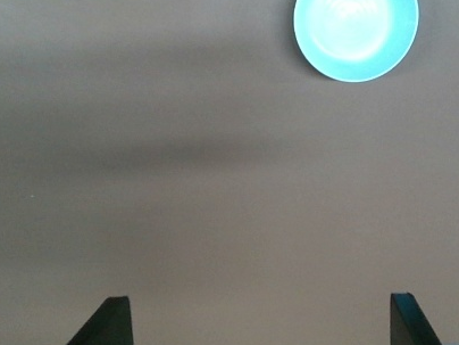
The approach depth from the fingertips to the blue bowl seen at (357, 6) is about thirty centimetres.
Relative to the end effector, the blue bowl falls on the right.
